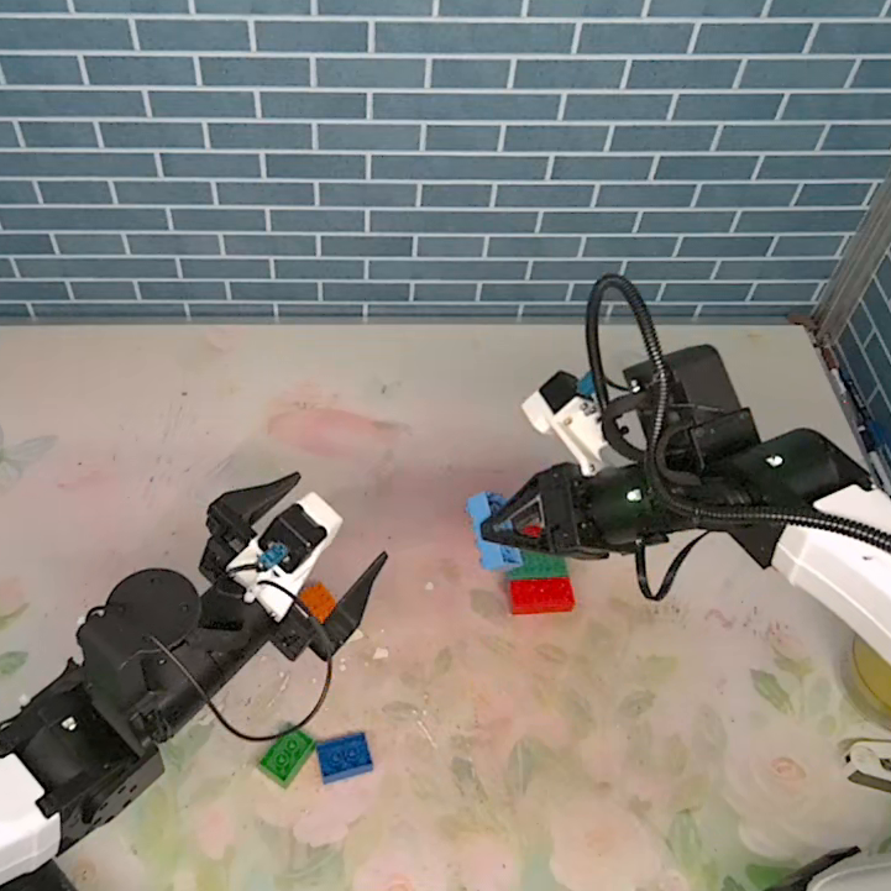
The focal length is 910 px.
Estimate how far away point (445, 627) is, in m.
0.961
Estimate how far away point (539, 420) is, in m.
0.737
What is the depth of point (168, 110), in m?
1.026
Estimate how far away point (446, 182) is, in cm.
109.7
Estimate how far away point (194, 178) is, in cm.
109.2
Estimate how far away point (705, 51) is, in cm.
97.1
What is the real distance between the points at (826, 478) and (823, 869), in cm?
33.0
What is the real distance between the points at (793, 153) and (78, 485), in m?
0.925
